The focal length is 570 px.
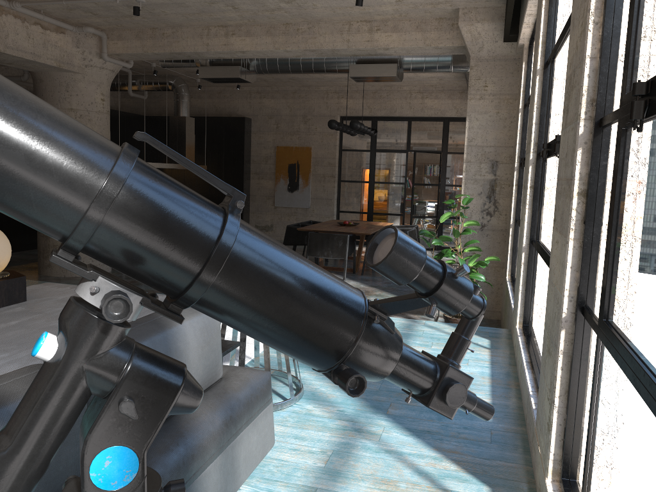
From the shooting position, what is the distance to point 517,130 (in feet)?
20.2

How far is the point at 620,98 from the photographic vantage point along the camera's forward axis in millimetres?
1584

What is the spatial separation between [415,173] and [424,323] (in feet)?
28.1

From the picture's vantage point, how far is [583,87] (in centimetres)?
188

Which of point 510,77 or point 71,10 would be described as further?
point 71,10

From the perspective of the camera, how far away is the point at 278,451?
254 centimetres

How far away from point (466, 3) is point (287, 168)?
8164 millimetres

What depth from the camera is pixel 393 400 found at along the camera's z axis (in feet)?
10.4

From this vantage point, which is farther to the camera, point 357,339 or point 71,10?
point 71,10

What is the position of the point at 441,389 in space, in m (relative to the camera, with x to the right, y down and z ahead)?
(0.13, 0.16, 0.65)

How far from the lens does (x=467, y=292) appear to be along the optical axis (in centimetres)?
56

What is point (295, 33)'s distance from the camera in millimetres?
7504

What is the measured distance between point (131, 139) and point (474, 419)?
13.0m

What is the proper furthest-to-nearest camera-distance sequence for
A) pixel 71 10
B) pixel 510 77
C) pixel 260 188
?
1. pixel 260 188
2. pixel 71 10
3. pixel 510 77

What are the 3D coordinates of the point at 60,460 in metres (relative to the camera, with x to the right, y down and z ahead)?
(-0.67, 0.54, 1.43)

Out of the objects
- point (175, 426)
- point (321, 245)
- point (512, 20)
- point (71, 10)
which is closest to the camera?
point (175, 426)

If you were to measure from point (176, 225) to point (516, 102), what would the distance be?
6811 millimetres

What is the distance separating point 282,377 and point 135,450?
3019 millimetres

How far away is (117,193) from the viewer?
46cm

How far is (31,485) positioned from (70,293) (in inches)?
215

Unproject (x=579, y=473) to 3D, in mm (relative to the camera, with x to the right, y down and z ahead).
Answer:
(808, 732, 1826)

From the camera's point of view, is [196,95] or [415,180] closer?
[415,180]

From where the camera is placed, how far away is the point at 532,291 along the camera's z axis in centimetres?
383
